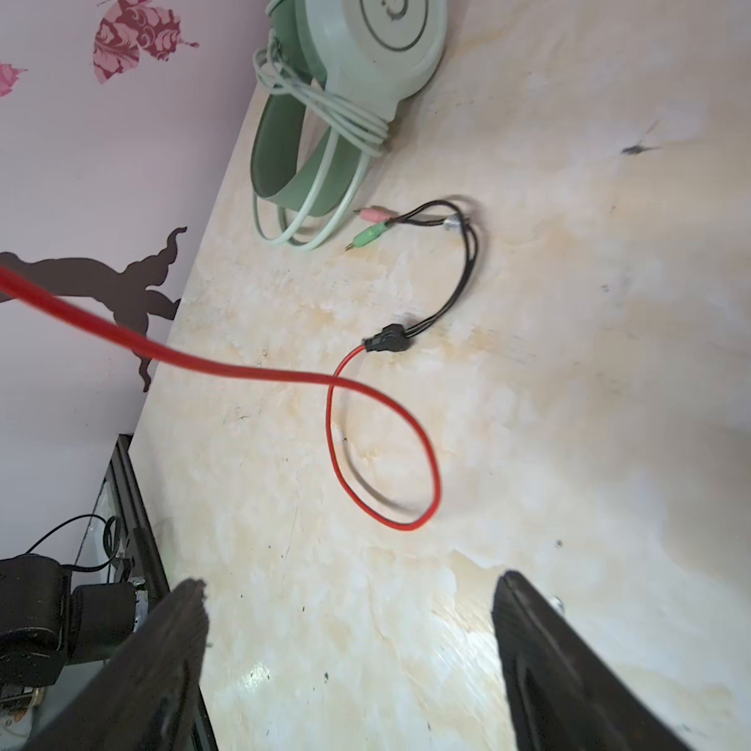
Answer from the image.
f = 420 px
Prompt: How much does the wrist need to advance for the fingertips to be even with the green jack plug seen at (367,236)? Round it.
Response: Roughly 24 centimetres.

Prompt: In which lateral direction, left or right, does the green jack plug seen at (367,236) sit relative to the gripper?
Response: Right, no doubt.

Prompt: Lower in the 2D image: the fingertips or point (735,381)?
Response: In the 2D image, the fingertips appear lower than point (735,381).

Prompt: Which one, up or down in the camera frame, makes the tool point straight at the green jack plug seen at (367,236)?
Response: Up from the camera's view.

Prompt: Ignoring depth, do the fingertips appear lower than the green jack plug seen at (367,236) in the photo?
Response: Yes.

